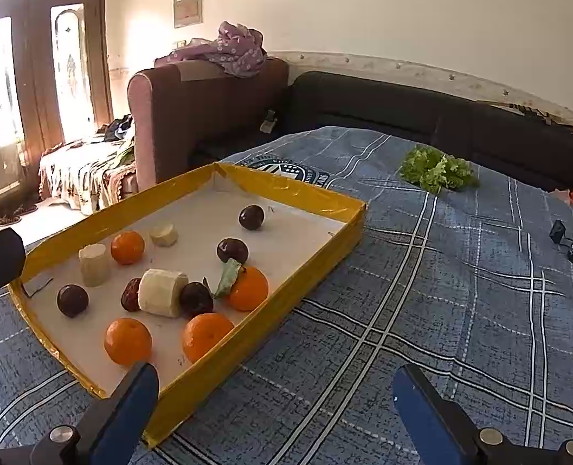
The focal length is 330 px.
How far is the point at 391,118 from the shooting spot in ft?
4.856

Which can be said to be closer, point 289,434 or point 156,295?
point 289,434

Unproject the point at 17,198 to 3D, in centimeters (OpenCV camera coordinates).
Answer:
(-237.0, -39.0, 223.6)

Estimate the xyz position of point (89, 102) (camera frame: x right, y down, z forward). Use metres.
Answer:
(-1.887, -1.337, 2.665)

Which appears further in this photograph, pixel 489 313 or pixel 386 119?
pixel 386 119

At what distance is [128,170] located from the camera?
157.0cm

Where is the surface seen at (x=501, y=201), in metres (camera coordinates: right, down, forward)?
(0.384, -0.068, 0.507)

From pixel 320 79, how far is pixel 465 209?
4.668ft

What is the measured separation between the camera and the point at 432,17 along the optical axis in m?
1.341

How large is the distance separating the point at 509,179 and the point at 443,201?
0.296 m

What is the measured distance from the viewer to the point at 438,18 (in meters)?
1.326

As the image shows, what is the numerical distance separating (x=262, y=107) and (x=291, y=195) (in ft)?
4.738

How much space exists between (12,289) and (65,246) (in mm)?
88

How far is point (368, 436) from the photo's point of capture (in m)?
0.169

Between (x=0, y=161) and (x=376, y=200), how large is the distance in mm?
3129

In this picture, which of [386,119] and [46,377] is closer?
[46,377]

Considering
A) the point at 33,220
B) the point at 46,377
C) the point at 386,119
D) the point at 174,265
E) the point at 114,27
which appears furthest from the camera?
the point at 114,27

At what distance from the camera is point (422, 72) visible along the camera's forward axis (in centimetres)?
149.5

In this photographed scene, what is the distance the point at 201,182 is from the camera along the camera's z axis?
1.442 ft

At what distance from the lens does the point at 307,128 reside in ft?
5.485

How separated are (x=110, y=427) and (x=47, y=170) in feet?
8.803

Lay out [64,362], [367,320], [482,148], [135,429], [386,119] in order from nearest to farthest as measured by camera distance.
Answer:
[135,429]
[64,362]
[367,320]
[482,148]
[386,119]

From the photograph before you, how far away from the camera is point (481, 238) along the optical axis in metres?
0.360
